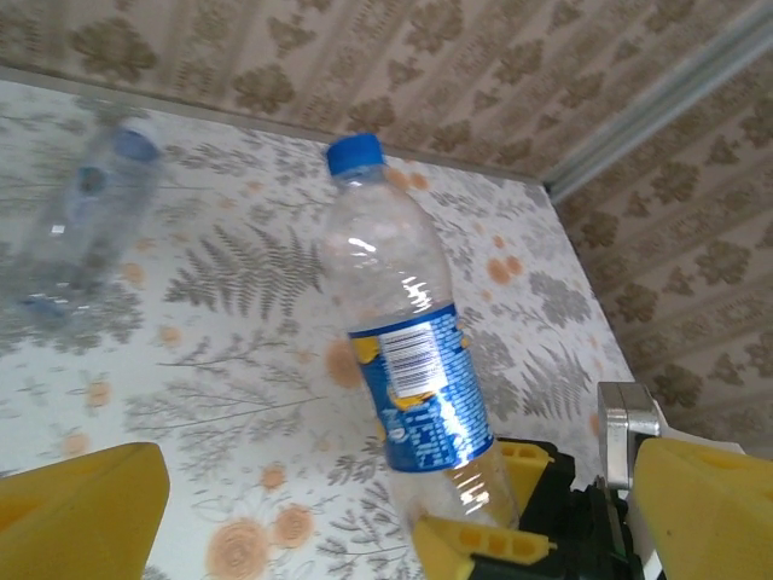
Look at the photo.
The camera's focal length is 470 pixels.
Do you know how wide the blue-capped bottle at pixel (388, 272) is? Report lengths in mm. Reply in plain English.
Close to 54 mm.

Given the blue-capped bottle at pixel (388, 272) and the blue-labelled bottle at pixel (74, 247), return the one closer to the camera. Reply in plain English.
Going with the blue-capped bottle.

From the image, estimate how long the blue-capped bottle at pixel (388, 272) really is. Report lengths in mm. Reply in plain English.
Roughly 197 mm.

